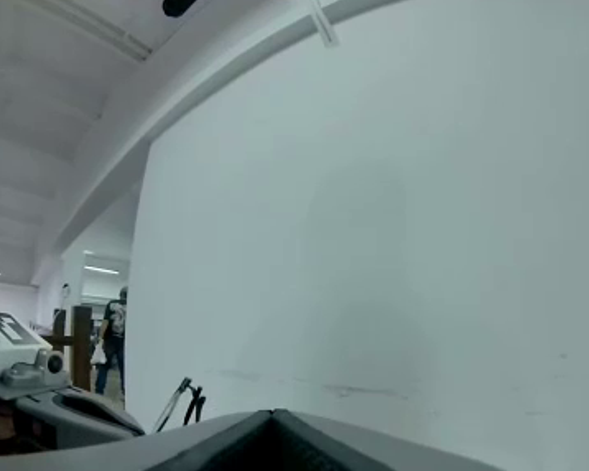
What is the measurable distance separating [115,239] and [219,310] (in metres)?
4.282

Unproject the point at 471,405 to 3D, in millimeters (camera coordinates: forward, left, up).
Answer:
(295, -294, -255)

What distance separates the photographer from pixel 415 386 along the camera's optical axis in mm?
352

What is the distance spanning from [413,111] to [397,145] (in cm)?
9.8

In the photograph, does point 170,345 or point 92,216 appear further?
point 92,216

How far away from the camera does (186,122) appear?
1054 millimetres

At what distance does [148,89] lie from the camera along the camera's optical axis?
1542mm

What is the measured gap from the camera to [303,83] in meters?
0.726

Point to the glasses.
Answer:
(183,402)

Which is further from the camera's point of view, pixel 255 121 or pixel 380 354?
pixel 255 121

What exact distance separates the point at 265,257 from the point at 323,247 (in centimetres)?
15.1

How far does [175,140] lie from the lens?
1064 millimetres

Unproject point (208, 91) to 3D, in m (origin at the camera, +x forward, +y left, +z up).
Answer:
(1.004, 0.356, 0.635)

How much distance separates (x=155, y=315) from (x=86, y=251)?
4206mm

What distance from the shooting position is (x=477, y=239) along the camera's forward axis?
1.259ft

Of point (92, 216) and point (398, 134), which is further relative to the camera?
point (92, 216)

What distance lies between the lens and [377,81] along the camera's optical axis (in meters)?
0.594

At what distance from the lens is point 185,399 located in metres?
0.601
